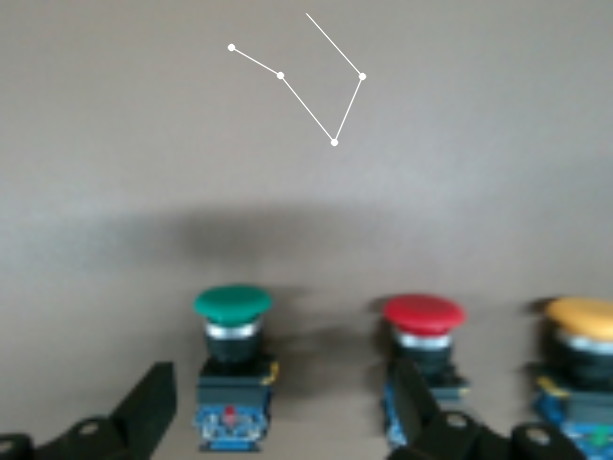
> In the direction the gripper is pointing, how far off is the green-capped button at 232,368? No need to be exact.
2 cm
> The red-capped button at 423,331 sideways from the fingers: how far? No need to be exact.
right 7 cm
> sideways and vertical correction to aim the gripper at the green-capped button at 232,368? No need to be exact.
left 3 cm, down 1 cm
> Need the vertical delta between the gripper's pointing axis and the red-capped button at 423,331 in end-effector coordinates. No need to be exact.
up 1 cm
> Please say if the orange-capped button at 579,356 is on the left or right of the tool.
right
